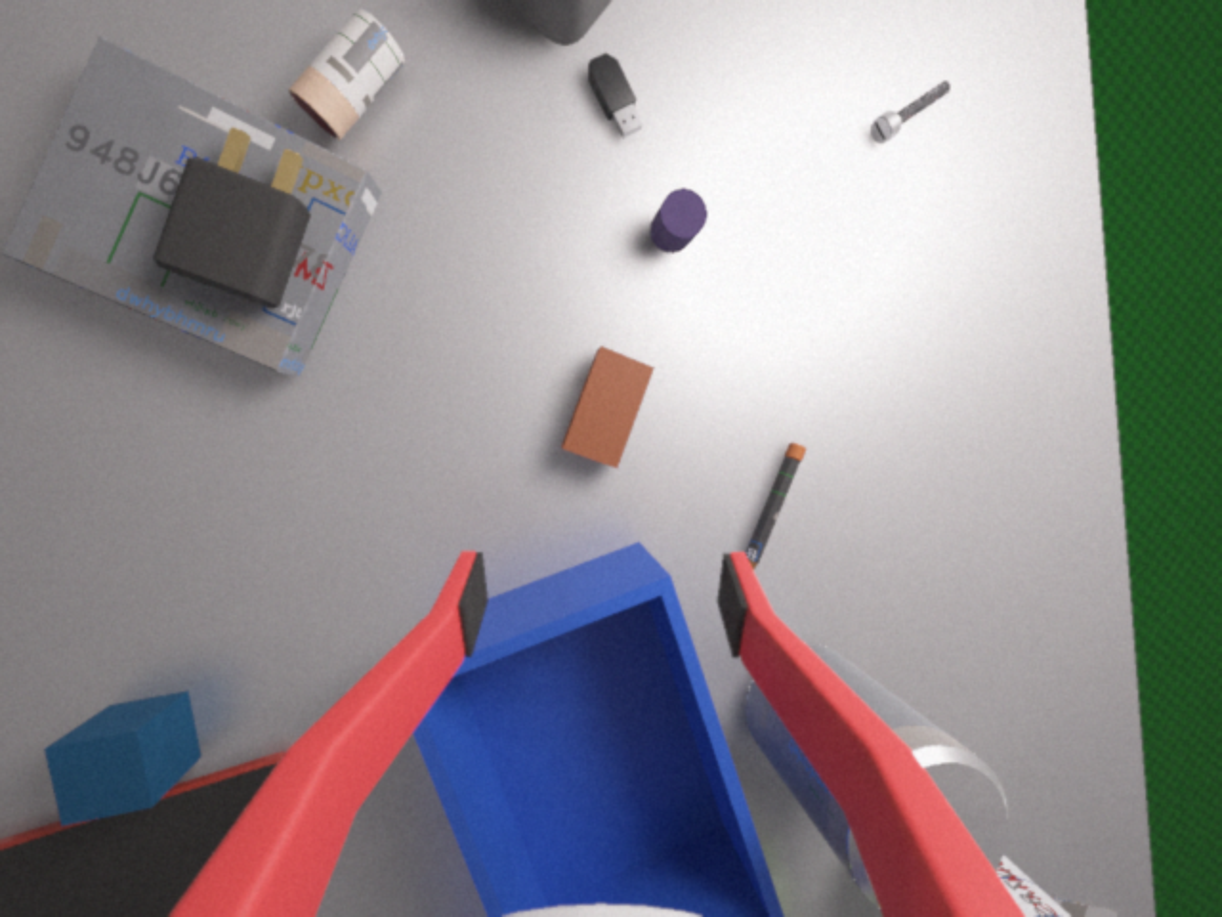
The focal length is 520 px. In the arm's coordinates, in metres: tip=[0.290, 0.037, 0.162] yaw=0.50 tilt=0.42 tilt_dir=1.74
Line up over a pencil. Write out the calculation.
Pencil: at (774, 503)
Going straight down, the gripper lands at: (573, 515)
Error right in the image ≈ 0.114 m
Error up in the image ≈ 0.006 m
Image right, in the arm's axes = (cos(yaw), sin(yaw)) = (cos(0.50), sin(0.50)) = (0.878, 0.479)
Image up, in the arm's axes = (-sin(yaw), cos(yaw)) = (-0.479, 0.878)
Move = error right · image right + error up · image up = 0.114 · (0.878, 0.479) + 0.006 · (-0.479, 0.878) = (0.097, 0.060) m
Goal = tip + move = (0.290, 0.037) + (0.097, 0.060) = (0.387, 0.097) m
Length of the move = √(0.097² + 0.060²) = 0.114 m
Lined up to begin with (within 0.02 m)? 0.114 ≥ 0.02, so no
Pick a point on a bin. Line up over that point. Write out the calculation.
Bin: at (592, 753)
Going straight down, the gripper lands at: (573, 515)
Error right in the image ≈ 0.010 m
Error up in the image ≈ -0.138 m
Image right, in the arm's axes = (cos(yaw), sin(yaw)) = (cos(0.50), sin(0.50)) = (0.878, 0.479)
Image up, in the arm's axes = (-sin(yaw), cos(yaw)) = (-0.479, 0.878)
Move = error right · image right + error up · image up = 0.010 · (0.878, 0.479) + (-0.138) · (-0.479, 0.878) = (0.075, -0.116) m
Goal = tip + move = (0.290, 0.037) + (0.075, -0.116) = (0.365, -0.079) m
Length of the move = √(0.075² + (-0.116)²) = 0.138 m
Lined up to begin with (within 0.02 m)? 0.138 ≥ 0.02, so no
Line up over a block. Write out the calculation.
Block: at (608, 407)
Going straight down, the gripper lands at: (573, 515)
Error right in the image ≈ 0.016 m
Error up in the image ≈ 0.059 m
Image right, in the arm's axes = (cos(yaw), sin(yaw)) = (cos(0.50), sin(0.50)) = (0.878, 0.479)
Image up, in the arm's axes = (-sin(yaw), cos(yaw)) = (-0.479, 0.878)
Move = error right · image right + error up · image up = 0.016 · (0.878, 0.479) + 0.059 · (-0.479, 0.878) = (-0.014, 0.059) m
Goal = tip + move = (0.290, 0.037) + (-0.014, 0.059) = (0.276, 0.096) m
Length of the move = √((-0.014)² + 0.059²) = 0.061 m
Lined up to begin with (within 0.02 m)? 0.061 ≥ 0.02, so no
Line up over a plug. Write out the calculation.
Plug: at (235, 226)
Going straight down, the gripper lands at: (573, 515)
Error right in the image ≈ -0.145 m
Error up in the image ≈ 0.133 m
Image right, in the arm's axes = (cos(yaw), sin(yaw)) = (cos(0.50), sin(0.50)) = (0.878, 0.479)
Image up, in the arm's axes = (-sin(yaw), cos(yaw)) = (-0.479, 0.878)
Move = error right · image right + error up · image up = -0.145 · (0.878, 0.479) + 0.133 · (-0.479, 0.878) = (-0.191, 0.047) m
Goal = tip + move = (0.290, 0.037) + (-0.191, 0.047) = (0.099, 0.084) m
Length of the move = √((-0.191)² + 0.047²) = 0.197 m
Lined up to begin with (within 0.02 m)? 0.197 ≥ 0.02, so no
